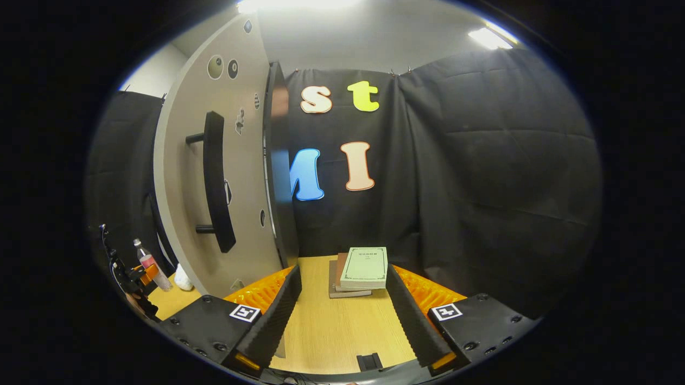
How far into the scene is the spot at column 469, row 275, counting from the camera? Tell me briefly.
22.0 in or so.

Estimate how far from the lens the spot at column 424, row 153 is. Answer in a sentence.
I'd say 31.4 in.

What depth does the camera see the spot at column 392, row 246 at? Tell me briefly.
Around 36.4 in.

